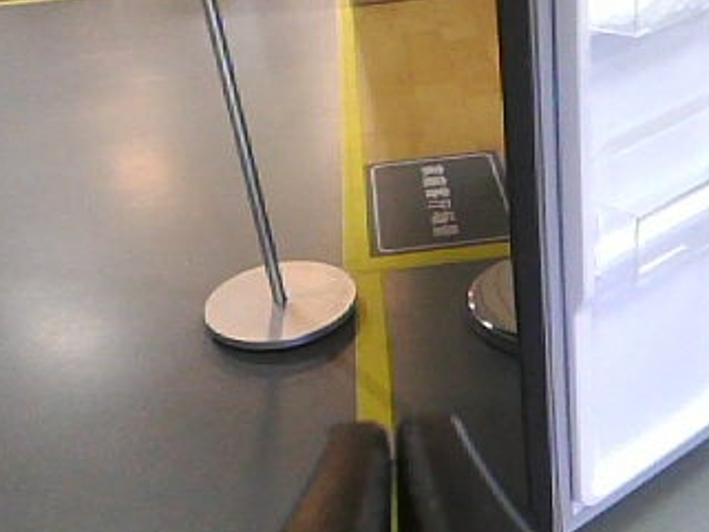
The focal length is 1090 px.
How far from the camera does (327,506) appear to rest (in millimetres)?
99

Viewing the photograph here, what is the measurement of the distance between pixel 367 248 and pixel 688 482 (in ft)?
2.813

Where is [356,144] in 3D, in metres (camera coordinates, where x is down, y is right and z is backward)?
(-0.286, 0.005, -2.559)

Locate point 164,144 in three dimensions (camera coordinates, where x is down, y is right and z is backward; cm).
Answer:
(-30.2, -47.3, -272.3)

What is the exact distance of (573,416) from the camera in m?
1.212

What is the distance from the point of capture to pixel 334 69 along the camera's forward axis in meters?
3.066

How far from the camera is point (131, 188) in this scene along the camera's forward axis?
2507 millimetres

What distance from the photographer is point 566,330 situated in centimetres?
114.9

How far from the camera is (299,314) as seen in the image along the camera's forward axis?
1.848 m

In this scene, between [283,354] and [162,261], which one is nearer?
[283,354]

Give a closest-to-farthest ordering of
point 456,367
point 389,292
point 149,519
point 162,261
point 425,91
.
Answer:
1. point 149,519
2. point 456,367
3. point 389,292
4. point 162,261
5. point 425,91

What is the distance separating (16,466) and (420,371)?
61.7cm

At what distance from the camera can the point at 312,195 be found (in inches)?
92.17

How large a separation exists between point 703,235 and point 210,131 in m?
1.750

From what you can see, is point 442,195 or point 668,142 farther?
point 442,195

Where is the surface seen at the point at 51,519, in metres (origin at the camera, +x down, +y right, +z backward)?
(0.347, -0.413, -1.531)

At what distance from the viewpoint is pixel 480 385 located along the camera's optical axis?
1.655 meters

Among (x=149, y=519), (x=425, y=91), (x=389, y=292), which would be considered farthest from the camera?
(x=425, y=91)

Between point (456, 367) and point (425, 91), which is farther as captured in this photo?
point (425, 91)

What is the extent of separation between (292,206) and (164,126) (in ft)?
2.234

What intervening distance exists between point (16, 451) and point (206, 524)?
0.380 meters

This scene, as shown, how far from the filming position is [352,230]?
2.164 metres

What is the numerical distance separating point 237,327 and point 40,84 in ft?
5.753
